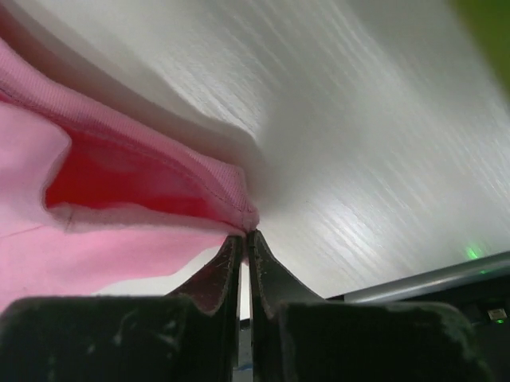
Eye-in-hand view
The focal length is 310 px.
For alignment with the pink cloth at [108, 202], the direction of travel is left.
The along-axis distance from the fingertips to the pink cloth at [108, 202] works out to 1.0cm.
